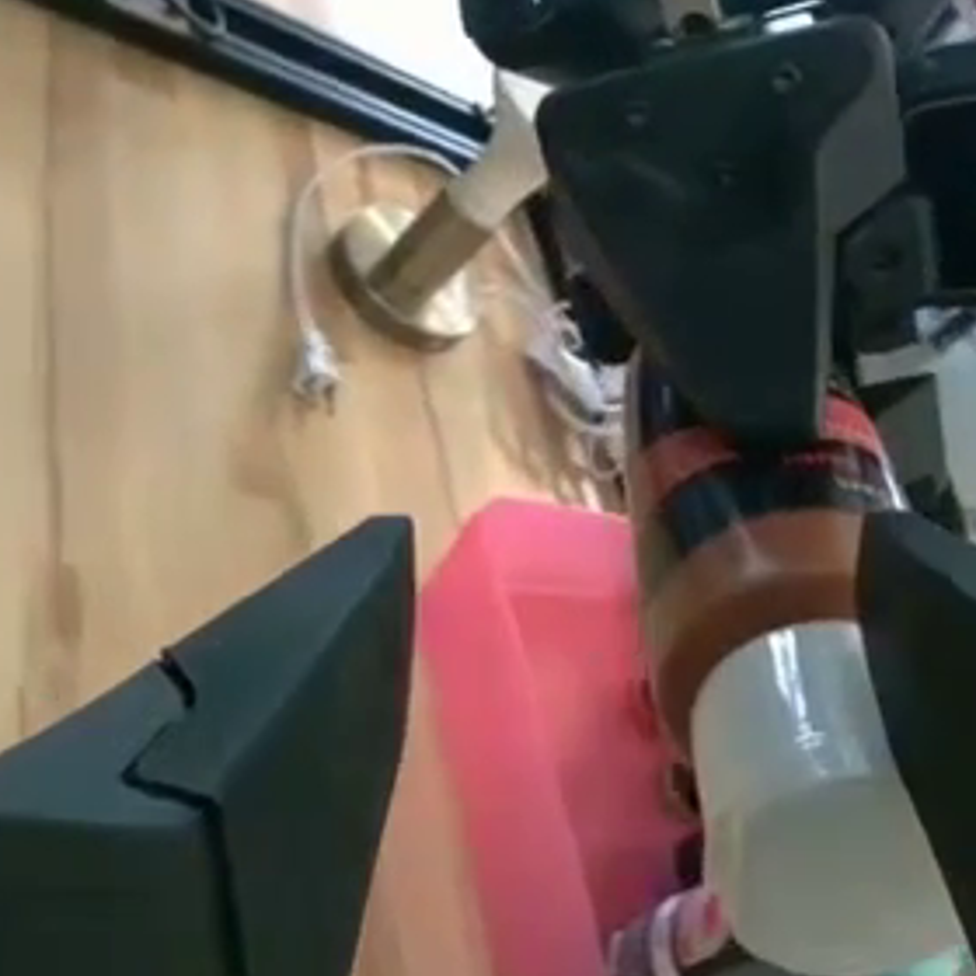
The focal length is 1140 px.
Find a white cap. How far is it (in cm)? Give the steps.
Location: (827, 887)
Edges: (708, 845), (896, 781)
Size in pixels = √((896 - 708)² + (845 - 781)²) = 199 px
Physical size ≈ 1.7 cm
Depth = focal length × physical size / size in pixels = 1140 × 1.7 / 199 = 9.7 cm
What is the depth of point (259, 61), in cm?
70.0
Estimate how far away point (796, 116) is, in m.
0.179
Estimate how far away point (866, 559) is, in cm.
11.1
